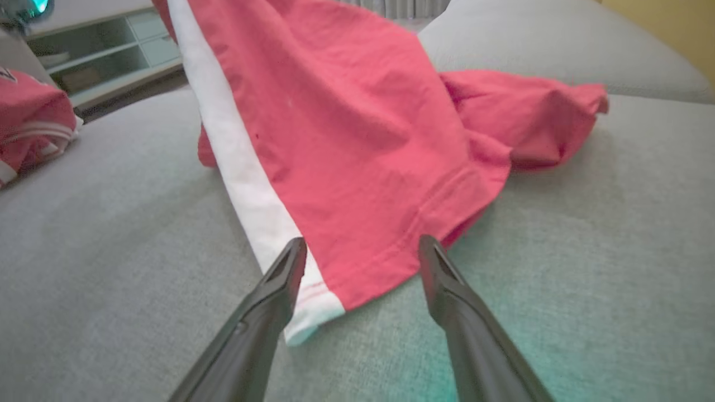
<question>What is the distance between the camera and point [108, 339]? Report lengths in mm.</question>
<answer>Its depth is about 128 millimeters.</answer>
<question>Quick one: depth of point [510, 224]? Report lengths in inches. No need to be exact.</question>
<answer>The camera is 5 inches from point [510, 224].</answer>
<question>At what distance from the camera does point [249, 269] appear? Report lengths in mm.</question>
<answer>Estimated at 142 millimeters.</answer>
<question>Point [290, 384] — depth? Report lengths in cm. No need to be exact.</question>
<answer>I'd estimate 11 centimeters.</answer>
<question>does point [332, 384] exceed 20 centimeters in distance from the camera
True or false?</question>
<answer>false</answer>
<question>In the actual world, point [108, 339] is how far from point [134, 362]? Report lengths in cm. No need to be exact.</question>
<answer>I get 2 centimeters.</answer>
